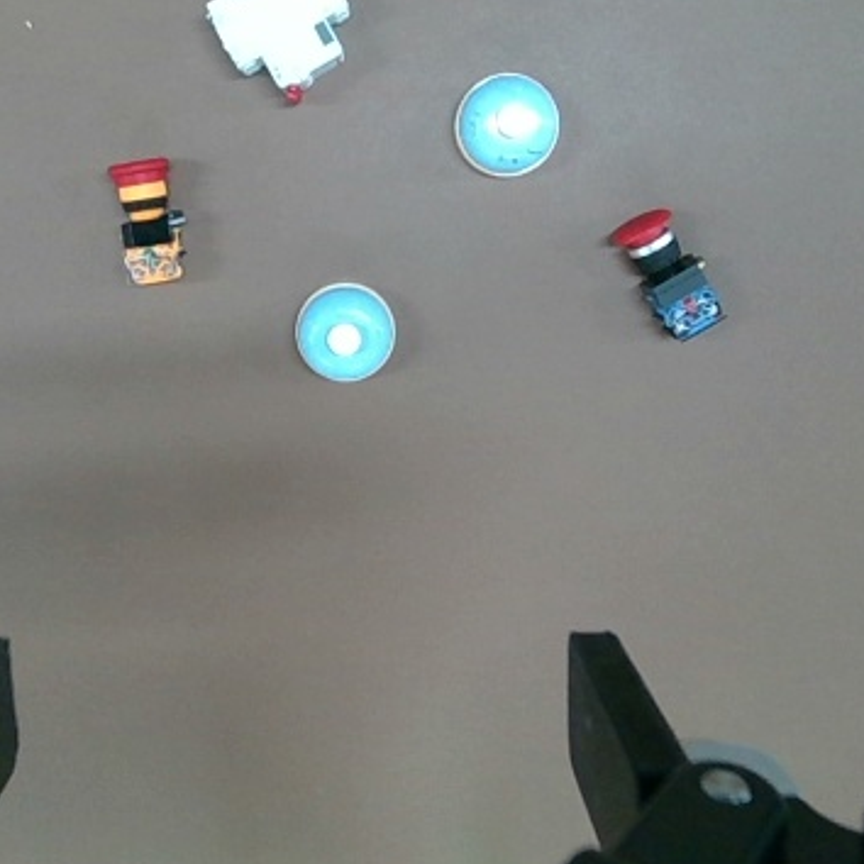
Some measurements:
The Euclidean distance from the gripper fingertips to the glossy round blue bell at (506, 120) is 17.5 in.
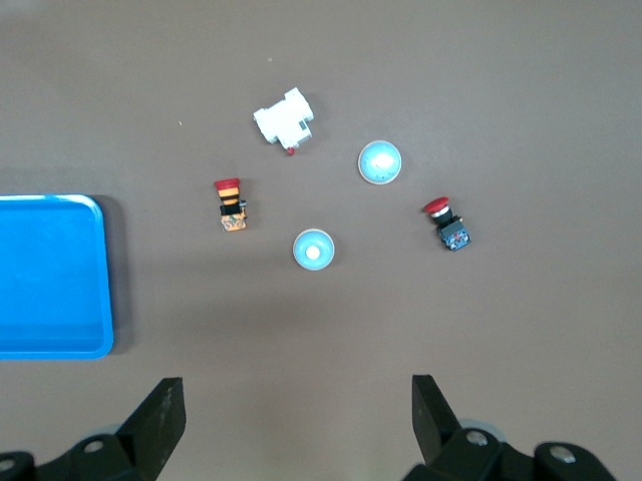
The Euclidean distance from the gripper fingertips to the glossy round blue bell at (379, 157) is 17.2 in.
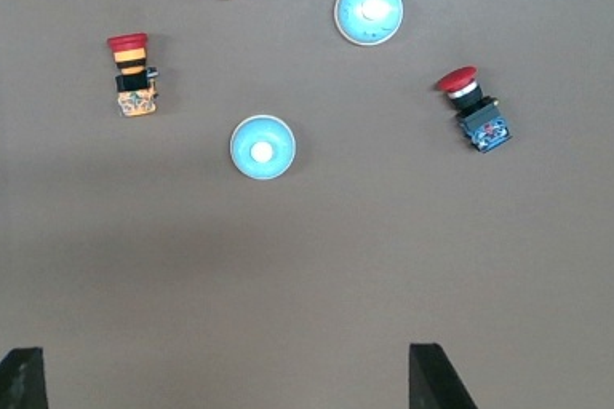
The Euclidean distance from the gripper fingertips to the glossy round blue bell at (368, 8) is 17.4 in.
